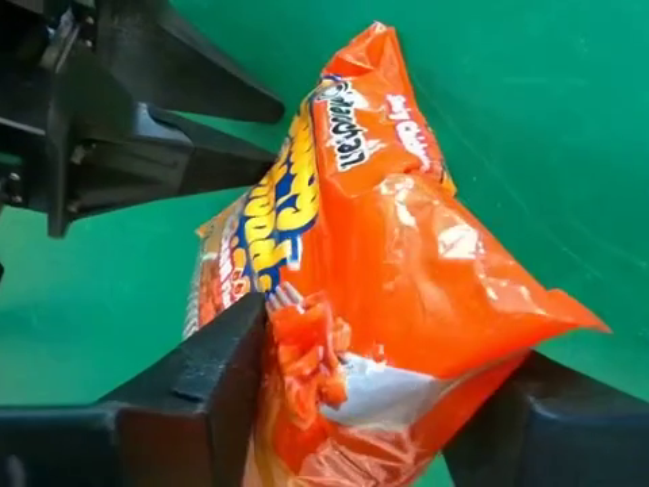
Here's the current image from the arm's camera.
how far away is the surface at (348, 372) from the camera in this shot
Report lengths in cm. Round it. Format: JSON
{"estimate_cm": 7}
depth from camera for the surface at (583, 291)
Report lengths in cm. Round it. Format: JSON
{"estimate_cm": 13}
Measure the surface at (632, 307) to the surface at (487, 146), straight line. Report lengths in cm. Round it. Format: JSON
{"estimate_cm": 6}
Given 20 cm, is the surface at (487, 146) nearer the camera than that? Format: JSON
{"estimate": true}
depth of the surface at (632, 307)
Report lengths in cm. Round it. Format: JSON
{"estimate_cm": 12}
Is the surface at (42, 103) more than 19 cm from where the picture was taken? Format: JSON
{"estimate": false}
